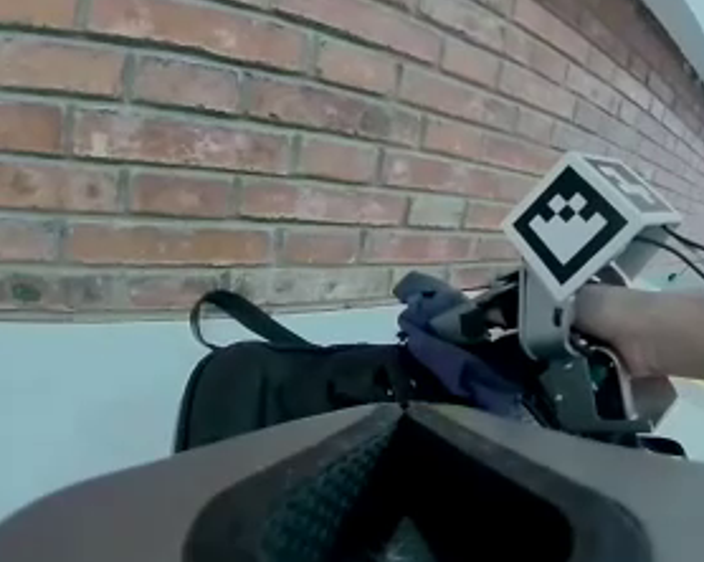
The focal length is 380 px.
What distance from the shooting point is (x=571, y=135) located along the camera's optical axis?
0.648m

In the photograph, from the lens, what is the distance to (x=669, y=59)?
2.355 feet

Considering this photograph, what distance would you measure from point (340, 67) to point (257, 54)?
0.101m

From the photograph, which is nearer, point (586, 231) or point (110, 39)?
point (586, 231)

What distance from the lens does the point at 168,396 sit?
356mm

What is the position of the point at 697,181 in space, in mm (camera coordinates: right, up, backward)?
(1408, 368, -1154)

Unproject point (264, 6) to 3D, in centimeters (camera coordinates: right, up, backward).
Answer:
(-10.0, 28.6, -33.9)

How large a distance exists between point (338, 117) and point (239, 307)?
0.264 m

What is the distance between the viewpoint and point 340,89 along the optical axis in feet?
1.379

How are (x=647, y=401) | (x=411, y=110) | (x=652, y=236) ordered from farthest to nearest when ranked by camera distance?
(x=411, y=110)
(x=647, y=401)
(x=652, y=236)

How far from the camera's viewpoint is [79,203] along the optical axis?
1.162 ft

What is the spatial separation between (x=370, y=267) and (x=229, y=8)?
38.3 centimetres

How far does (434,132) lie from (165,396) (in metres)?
0.464

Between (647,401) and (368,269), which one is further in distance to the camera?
(368,269)

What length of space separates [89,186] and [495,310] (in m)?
0.399

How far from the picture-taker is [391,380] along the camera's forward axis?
27.3 cm

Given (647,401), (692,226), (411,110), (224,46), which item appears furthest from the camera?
(692,226)

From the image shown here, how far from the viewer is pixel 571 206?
0.188 metres

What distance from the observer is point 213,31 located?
33.3cm

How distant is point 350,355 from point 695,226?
191.3 cm

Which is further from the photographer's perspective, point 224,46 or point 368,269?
point 368,269

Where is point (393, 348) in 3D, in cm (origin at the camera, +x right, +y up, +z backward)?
(3.3, -5.5, -31.0)

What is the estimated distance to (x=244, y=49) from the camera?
0.354 meters
